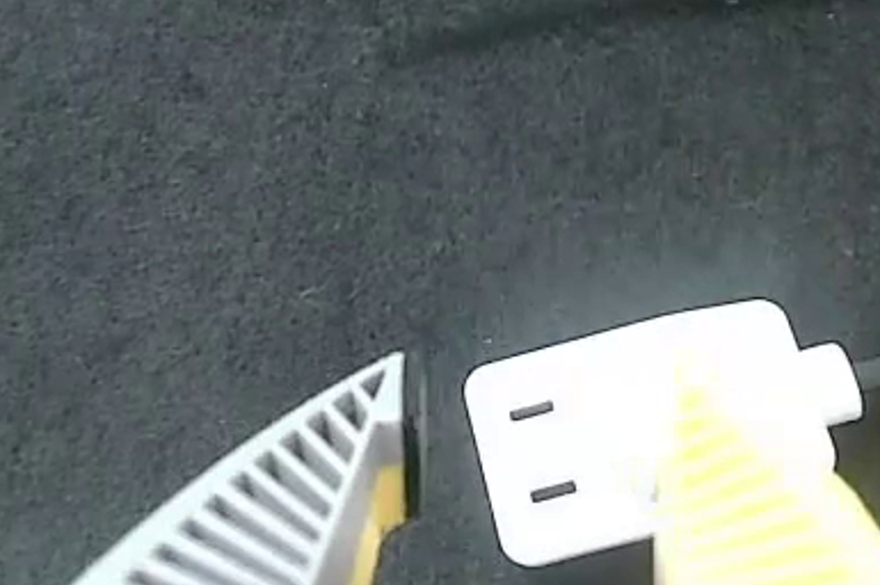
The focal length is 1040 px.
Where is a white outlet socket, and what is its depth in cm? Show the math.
Position in the image: (572, 455)
Edges: (482, 473), (853, 374)
Apparent size = √((853 − 482)² + (473 − 374)²) = 384 px
Real size ≈ 5.0 cm
Depth = focal length × real size ÷ apparent size = 1040 × 5.0 ÷ 384 = 13.5 cm
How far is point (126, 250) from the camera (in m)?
0.182
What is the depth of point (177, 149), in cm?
18.7
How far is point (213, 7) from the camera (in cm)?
19.5
